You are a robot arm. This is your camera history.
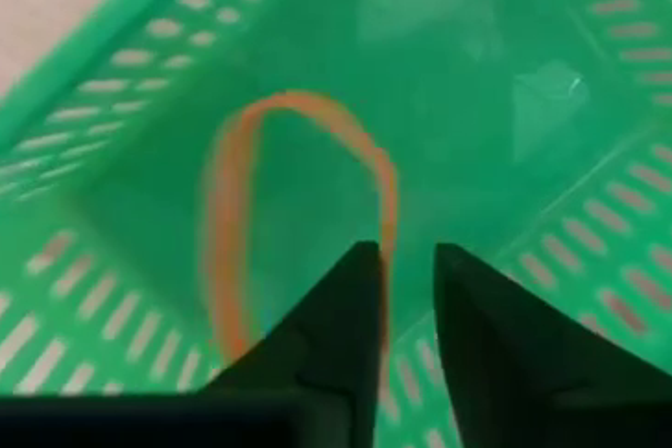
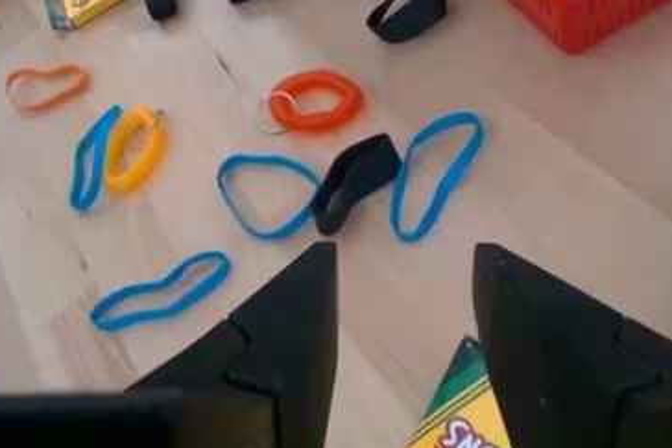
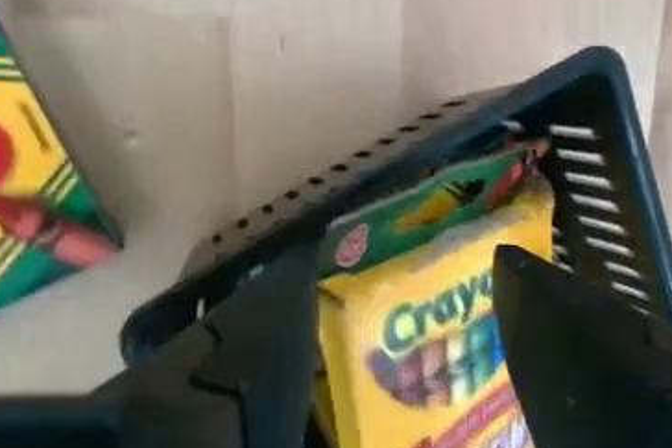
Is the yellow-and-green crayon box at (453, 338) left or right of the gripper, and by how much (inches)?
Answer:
0.4 to the right
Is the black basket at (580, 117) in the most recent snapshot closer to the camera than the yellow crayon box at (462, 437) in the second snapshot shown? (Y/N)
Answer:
Y
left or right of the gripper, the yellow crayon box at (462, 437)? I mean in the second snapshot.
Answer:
right
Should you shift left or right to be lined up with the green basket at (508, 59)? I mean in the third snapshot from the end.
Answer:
right
